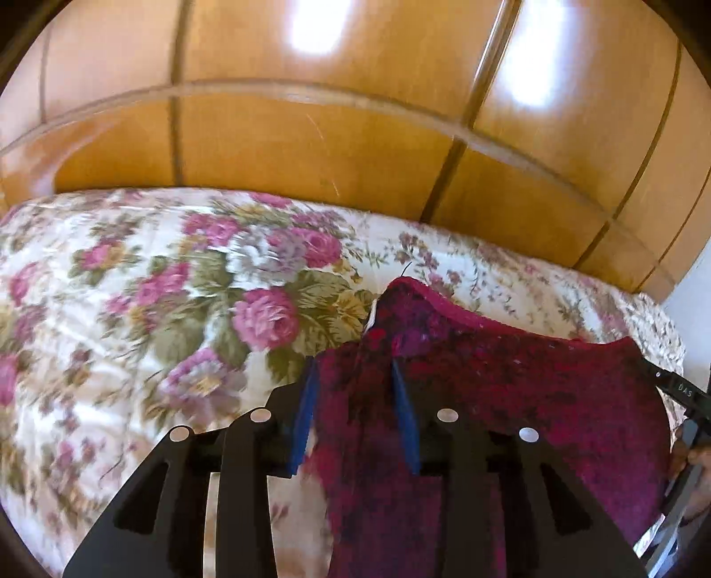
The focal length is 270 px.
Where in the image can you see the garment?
[510,400]

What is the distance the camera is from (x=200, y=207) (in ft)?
0.895

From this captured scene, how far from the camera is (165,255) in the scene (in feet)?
0.716

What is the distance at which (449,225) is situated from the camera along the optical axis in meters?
0.414

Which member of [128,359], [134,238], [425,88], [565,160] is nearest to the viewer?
[128,359]

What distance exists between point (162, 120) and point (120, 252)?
0.712 feet

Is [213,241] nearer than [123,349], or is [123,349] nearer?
[123,349]

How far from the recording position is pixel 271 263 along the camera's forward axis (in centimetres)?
24.0

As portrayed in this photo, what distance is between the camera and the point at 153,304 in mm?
188

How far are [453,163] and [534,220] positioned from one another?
7.72 inches

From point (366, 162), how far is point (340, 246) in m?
0.148

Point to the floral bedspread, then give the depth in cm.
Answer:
(133,289), 18.9 cm

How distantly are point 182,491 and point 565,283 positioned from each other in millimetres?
512

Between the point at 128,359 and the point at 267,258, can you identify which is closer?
the point at 128,359

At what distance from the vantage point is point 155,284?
0.652 feet

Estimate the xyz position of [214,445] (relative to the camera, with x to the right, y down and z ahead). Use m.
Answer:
(-0.043, 0.045, 0.068)

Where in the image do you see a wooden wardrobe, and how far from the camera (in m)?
[311,134], 0.306 m

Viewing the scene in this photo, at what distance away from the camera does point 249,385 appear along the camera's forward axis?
0.575ft

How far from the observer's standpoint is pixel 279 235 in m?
0.264

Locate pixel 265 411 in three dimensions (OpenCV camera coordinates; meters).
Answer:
(-0.028, 0.035, 0.078)
